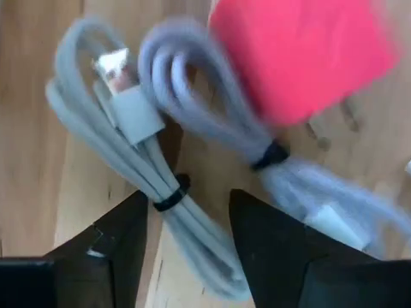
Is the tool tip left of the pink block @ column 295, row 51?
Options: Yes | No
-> Yes
